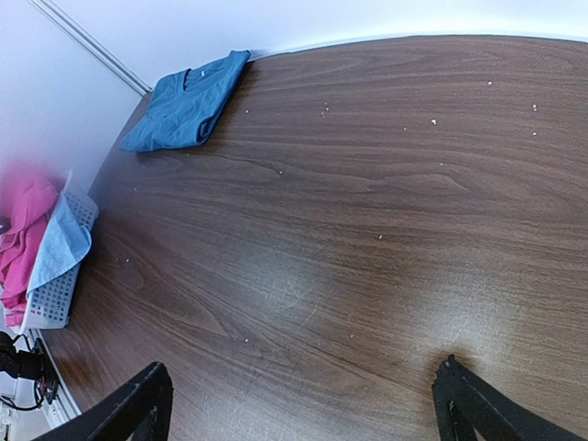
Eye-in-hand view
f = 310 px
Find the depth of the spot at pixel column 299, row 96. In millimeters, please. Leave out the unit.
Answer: 411
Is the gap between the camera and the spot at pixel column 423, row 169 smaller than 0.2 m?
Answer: no
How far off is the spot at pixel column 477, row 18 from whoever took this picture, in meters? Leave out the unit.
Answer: 0.310
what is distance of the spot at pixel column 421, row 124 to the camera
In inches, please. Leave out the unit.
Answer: 11.7
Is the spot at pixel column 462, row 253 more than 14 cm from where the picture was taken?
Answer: yes
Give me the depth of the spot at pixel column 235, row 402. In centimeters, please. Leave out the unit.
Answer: 26.4
